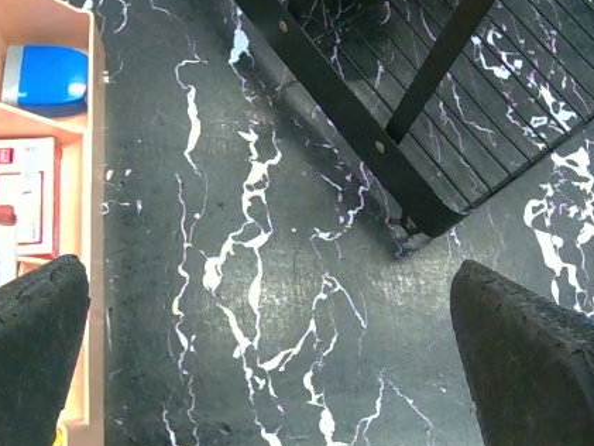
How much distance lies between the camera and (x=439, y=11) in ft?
1.474

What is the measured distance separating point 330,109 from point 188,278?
137 mm

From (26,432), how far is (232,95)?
1.061 ft

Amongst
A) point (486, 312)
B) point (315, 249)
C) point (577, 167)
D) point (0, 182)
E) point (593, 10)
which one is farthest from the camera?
point (593, 10)

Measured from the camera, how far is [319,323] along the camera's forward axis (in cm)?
37.4

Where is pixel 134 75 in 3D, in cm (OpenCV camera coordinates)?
(-11.1, -10.0, 40.7)

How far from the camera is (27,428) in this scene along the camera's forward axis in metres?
0.114

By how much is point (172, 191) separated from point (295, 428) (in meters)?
0.162

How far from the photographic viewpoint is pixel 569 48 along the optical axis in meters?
0.453

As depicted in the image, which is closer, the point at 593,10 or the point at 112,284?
the point at 112,284

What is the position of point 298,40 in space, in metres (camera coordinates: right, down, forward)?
(0.000, -0.110, 0.362)

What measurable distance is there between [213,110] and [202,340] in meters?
0.151

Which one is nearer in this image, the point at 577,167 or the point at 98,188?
the point at 98,188

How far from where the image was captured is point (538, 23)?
1.497 feet

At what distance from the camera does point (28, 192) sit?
33.4 cm

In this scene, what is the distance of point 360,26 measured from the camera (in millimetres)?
438

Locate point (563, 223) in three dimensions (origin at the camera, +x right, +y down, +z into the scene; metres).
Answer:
(0.177, 0.000, 0.411)

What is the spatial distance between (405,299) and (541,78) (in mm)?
197

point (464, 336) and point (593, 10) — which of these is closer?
point (464, 336)

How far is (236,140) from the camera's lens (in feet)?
1.318

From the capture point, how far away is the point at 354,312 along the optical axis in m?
0.378

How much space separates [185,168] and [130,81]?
0.074 meters

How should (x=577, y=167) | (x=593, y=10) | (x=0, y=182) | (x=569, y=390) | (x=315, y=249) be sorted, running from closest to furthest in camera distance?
(x=569, y=390), (x=0, y=182), (x=315, y=249), (x=577, y=167), (x=593, y=10)
